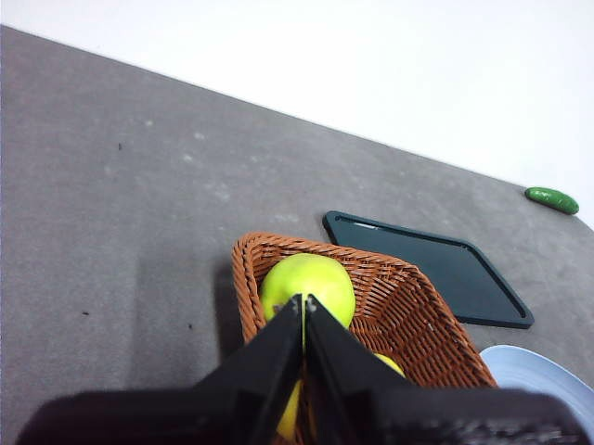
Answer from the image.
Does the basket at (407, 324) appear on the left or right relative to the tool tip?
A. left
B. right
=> B
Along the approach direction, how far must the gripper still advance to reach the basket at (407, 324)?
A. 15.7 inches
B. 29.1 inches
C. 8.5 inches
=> C
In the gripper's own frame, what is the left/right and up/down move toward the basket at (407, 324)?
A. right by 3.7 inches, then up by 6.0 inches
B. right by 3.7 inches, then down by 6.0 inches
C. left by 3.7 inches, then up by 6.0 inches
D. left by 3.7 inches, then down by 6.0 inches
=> B
